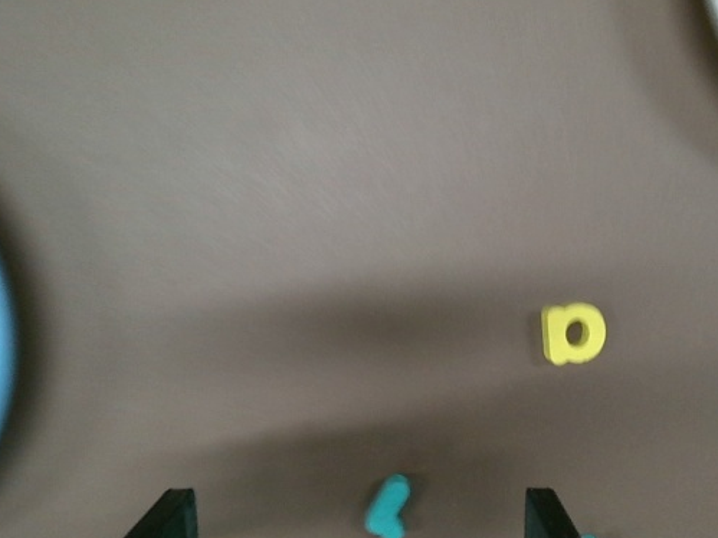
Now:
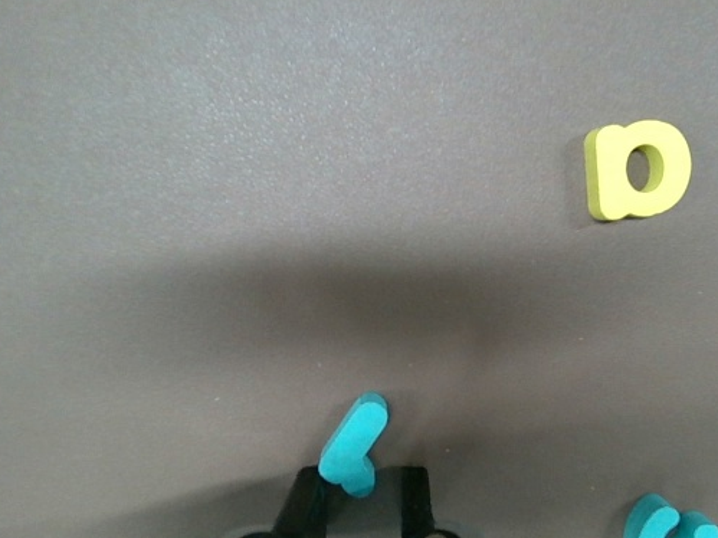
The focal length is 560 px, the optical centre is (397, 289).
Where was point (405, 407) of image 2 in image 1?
[424, 479]
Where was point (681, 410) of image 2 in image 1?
[603, 483]
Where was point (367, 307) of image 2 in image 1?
[403, 415]
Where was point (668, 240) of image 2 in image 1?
[593, 375]
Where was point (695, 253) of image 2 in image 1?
[611, 383]
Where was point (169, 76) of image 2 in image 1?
[287, 275]
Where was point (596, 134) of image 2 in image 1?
[547, 313]
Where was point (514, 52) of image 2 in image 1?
[497, 262]
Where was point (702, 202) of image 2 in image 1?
[615, 351]
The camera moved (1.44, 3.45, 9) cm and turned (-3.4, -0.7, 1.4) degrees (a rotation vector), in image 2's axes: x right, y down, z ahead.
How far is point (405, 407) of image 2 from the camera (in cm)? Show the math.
In image 1: (424, 479)
Lens distortion: small
Without the rotation = (424, 479) rotated by (3.4, 0.7, -1.4) degrees = (434, 442)
Parallax in y = 442 - 407 = 35 px
Pixels from centre = 442 - 289 = 153 px
Depth = (focal length × move down - pixels from centre × move ahead) / parallax = (560 × 3.45 - 153 × 9) / 35 = (1932 - 1377) / 35 = 555 / 35 = 15.9 cm
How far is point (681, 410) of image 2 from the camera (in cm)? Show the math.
In image 1: (603, 483)
Lens distortion: small
Without the rotation = (603, 483) rotated by (3.4, 0.7, -1.4) degrees = (611, 442)
Parallax in x = 611 - 681 = -70 px
Pixels from centre = 611 - 397 = 214 px
Depth = (focal length × move right - pixels from centre × move ahead) / parallax = (560 × 1.44 - 214 × 9) / (-70) = (806.4 - 1926) / (-70) = -1119.6 / (-70) = 16.0 cm
